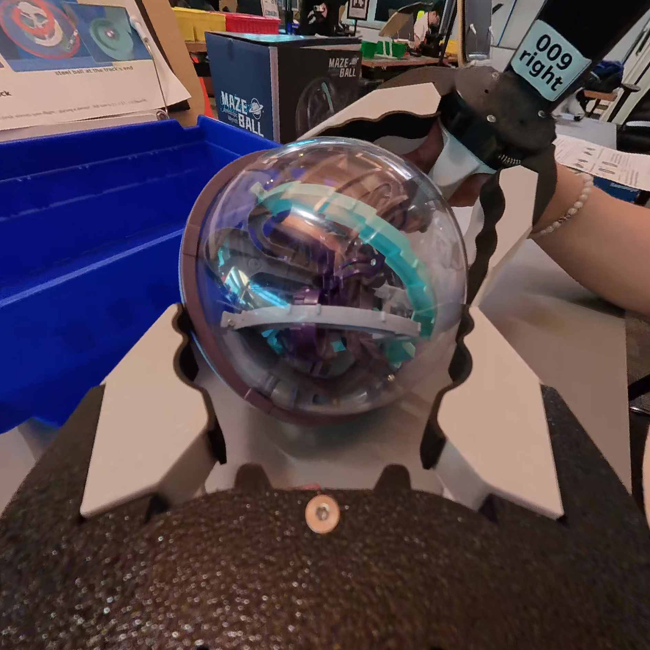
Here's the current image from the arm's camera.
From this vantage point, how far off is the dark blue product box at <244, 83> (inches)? The distance from the camera to the dark blue product box at <244, 83> comes out to 15.5 inches.
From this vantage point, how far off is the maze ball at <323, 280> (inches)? The distance from the camera to the maze ball at <323, 280> comes out to 4.6 inches.
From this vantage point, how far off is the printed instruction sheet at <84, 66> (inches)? The distance from the camera to the printed instruction sheet at <84, 66> comes out to 10.3 inches.
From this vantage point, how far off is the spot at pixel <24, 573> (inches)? The distance from the camera to the spot at pixel <24, 573> comes out to 1.8 inches.
